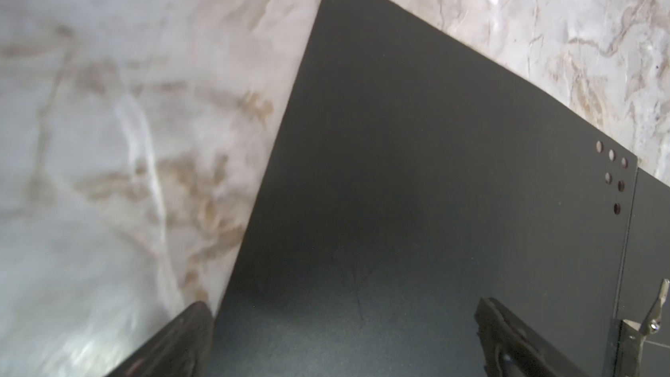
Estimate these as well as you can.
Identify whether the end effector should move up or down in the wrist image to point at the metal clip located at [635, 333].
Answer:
In the wrist camera frame, the gripper points at the metal clip located at [635, 333] by going down.
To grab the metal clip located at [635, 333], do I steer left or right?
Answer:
In the photo, the metal clip located at [635, 333] is found to the right of the gripper.
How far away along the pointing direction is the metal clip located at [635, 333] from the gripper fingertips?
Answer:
In the pointing direction, the distance still to close between the jaws and the metal clip located at [635, 333] is 5.4 centimeters.
